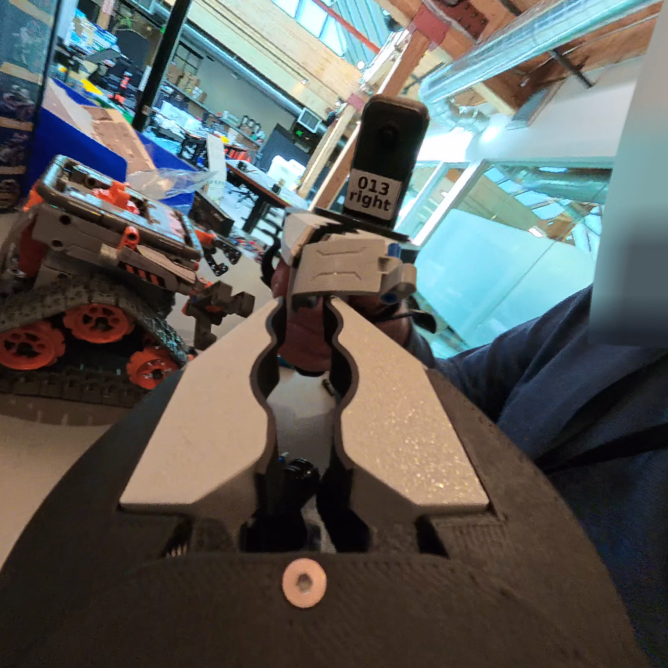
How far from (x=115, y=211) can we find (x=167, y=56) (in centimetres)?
143.9

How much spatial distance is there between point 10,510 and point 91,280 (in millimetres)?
127

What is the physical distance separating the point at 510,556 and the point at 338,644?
3.1 cm

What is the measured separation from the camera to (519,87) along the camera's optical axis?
3.777m

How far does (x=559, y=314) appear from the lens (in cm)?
42.9

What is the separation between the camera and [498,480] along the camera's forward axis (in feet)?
0.228

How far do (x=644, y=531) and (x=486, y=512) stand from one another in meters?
0.271

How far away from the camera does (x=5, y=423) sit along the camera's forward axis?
0.600ft

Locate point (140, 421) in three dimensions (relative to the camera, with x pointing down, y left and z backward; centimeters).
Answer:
(2.0, 4.4, -7.5)

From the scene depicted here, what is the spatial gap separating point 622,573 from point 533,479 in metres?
0.261

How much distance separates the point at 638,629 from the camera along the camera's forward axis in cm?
22.5

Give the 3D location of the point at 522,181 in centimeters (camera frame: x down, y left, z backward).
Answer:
(-159.4, -193.3, -389.4)

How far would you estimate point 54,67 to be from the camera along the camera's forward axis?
86.84 inches

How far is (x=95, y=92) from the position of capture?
2.799 m

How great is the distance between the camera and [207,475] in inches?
2.58

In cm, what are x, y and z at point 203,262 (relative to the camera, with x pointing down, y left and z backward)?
(-11.2, 21.0, -54.5)

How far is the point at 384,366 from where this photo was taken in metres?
0.097

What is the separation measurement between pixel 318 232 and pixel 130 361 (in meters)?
0.170
